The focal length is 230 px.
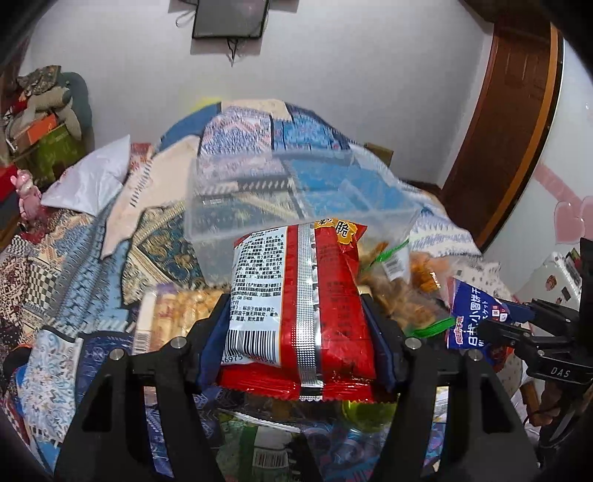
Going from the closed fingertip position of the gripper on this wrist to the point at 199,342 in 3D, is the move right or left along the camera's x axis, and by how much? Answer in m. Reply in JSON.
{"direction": "left", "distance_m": 0.037}

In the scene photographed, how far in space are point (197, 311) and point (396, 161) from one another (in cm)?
198.0

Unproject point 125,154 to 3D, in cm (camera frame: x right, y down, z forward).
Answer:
(-64.7, -31.9, 63.4)

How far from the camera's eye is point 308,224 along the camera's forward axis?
13.3cm

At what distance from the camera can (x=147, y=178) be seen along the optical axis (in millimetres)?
352

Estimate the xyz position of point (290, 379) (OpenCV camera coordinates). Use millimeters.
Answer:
(-3, 57, 80)

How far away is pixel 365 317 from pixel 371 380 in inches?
1.14

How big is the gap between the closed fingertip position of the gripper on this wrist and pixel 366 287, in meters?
0.086

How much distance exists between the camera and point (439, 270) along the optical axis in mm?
206

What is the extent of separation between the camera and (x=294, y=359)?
77 millimetres

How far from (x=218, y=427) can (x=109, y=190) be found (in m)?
0.790

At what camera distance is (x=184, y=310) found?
0.161 m

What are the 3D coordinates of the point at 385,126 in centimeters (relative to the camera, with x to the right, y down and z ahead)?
(67.1, -86.2, 149.3)

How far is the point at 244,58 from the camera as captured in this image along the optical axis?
3.256 feet

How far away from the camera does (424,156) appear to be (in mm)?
1752

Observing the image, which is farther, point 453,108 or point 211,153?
point 453,108

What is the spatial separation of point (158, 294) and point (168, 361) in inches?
5.72

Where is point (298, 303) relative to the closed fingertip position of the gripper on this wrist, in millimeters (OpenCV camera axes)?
(1, -8, -38)

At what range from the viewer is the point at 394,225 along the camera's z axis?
0.248 m

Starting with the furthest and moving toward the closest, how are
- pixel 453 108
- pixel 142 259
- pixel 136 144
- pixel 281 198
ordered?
pixel 453 108, pixel 136 144, pixel 281 198, pixel 142 259

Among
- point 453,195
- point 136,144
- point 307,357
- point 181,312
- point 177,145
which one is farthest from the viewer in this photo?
point 453,195

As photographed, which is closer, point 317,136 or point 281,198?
point 281,198

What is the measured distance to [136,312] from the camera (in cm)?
18.2

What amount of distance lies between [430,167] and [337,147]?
5.836 ft

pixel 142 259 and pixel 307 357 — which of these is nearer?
pixel 307 357

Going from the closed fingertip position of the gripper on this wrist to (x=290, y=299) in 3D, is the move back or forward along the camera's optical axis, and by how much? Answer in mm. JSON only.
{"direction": "back", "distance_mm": 36}

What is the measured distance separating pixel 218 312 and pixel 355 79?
161.2 centimetres
